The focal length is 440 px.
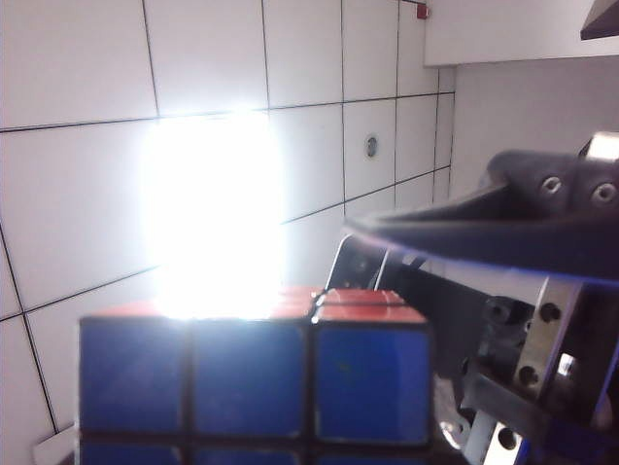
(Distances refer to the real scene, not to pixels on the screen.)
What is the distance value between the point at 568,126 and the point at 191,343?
10.693 ft

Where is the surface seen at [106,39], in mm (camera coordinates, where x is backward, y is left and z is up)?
(-1472, 670, 637)

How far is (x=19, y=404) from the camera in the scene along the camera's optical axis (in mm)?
1498

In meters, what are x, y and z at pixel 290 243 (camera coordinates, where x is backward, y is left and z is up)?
(-2.334, 0.103, -0.059)

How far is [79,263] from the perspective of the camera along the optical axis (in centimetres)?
155.2

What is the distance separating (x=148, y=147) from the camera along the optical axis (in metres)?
1.648

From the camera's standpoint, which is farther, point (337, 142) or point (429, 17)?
point (429, 17)

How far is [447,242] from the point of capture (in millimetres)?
119

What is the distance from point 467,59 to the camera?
2.823 meters

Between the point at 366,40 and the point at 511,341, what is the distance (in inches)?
100.71

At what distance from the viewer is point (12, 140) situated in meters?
1.336

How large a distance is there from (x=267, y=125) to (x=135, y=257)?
0.839m

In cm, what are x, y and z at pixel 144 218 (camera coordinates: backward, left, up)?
(-169.3, 62.8, 5.4)

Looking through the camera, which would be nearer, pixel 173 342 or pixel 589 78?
pixel 173 342

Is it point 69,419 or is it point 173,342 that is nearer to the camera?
point 173,342

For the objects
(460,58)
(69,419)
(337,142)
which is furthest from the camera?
(460,58)

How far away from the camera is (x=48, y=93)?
1.382 meters

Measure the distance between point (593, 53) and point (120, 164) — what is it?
8.127 ft

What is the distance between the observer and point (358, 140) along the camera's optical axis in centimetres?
257.8

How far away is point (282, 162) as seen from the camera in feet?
7.167

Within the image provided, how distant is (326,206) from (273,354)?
242.2 centimetres

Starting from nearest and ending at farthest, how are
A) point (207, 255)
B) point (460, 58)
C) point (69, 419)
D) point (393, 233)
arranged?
point (393, 233), point (69, 419), point (207, 255), point (460, 58)

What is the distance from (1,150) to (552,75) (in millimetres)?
2932
